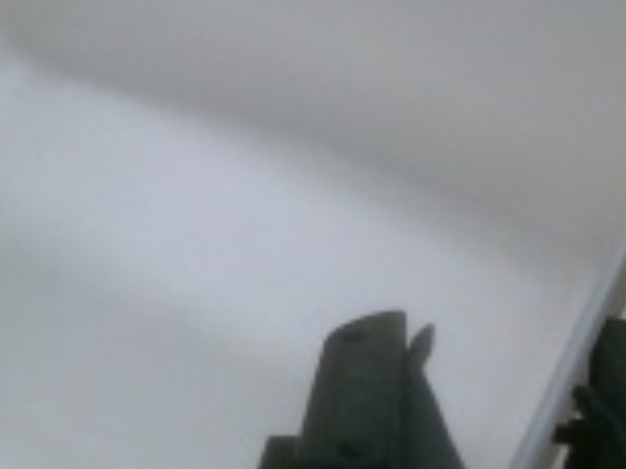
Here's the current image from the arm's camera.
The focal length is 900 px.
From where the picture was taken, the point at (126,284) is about 27.9 cm away.
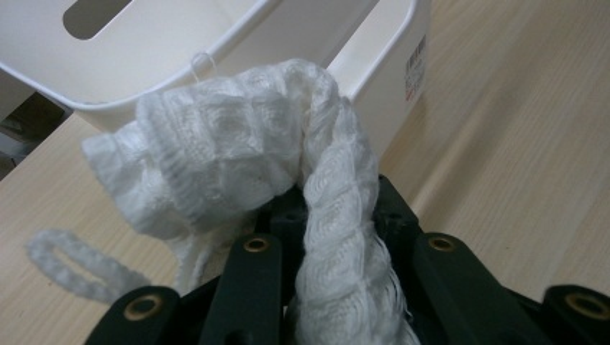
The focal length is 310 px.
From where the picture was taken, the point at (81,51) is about 25.9 cm away.
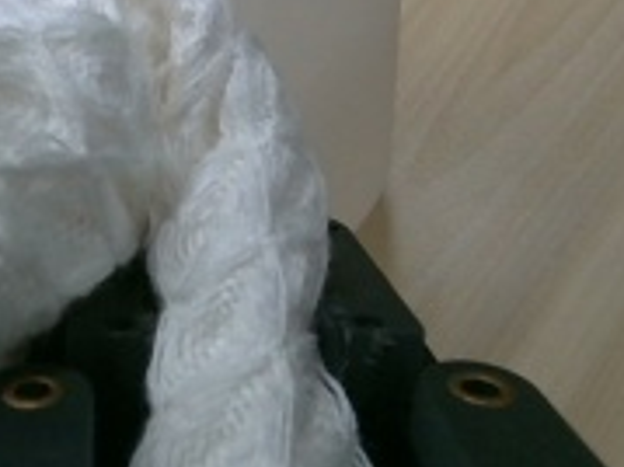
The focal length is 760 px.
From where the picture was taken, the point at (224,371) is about 7.0 cm away.
